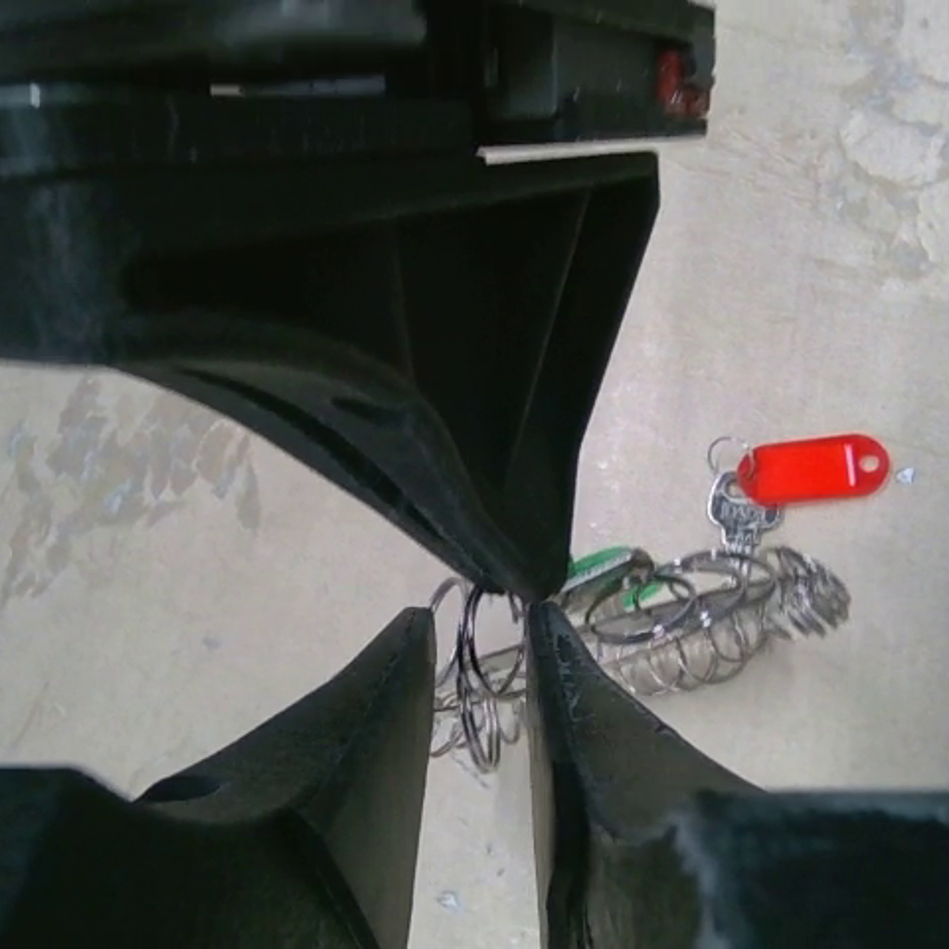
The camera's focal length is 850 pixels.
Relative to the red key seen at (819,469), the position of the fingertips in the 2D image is lower.
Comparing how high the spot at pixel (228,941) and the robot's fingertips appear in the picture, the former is lower.
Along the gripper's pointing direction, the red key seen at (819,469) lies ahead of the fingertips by 114 millimetres.
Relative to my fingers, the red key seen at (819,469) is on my right.
